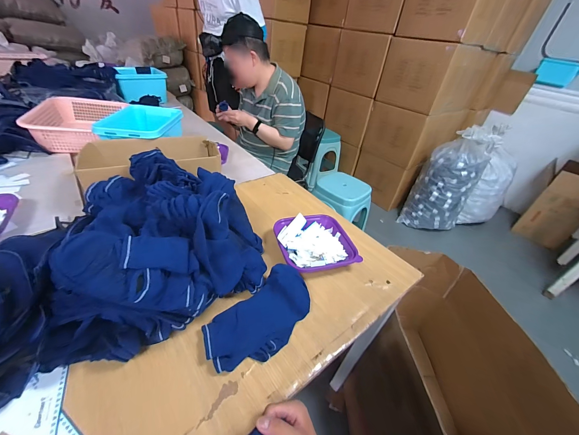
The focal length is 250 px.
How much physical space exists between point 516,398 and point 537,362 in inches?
6.44

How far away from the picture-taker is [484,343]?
0.907m

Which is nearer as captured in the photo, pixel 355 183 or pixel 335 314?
pixel 335 314

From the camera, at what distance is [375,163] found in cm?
214.2

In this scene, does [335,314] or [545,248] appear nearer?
[335,314]

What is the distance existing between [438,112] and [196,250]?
198.1cm

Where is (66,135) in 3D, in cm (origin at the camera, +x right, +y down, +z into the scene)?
(-76.6, -28.3, 85.3)

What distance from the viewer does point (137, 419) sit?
13.48 inches

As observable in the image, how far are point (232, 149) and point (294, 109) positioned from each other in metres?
0.434

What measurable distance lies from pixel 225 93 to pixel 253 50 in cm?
87.6

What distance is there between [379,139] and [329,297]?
180.6cm

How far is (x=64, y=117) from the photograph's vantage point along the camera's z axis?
1.054 m

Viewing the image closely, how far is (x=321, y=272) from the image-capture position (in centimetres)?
60.4

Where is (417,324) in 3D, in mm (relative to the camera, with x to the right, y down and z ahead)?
(668, 557, 1293)

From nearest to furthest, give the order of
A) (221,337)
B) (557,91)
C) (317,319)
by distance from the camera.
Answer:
1. (221,337)
2. (317,319)
3. (557,91)

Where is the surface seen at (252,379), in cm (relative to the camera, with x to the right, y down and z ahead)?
(-6.0, 26.0, 39.8)

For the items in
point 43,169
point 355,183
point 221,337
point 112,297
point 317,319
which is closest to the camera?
point 112,297

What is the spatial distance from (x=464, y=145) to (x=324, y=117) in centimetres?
118.2

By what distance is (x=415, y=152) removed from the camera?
1.866 meters

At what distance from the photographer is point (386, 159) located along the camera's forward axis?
6.668ft

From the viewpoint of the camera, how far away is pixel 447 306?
1104 millimetres

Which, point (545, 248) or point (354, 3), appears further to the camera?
point (545, 248)

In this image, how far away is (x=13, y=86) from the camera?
1024mm
